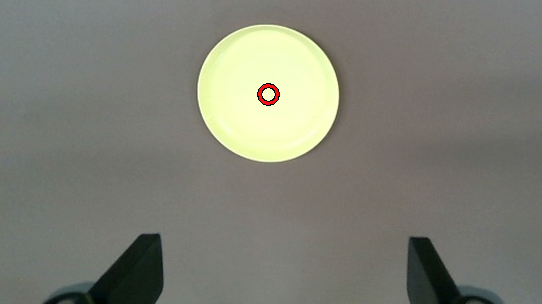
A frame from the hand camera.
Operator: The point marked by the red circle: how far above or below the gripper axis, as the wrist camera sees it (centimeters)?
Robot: Up by 1.5cm.
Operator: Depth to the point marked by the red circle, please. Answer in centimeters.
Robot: 56.2cm.
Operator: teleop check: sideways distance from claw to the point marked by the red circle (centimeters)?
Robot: Left by 5.1cm.
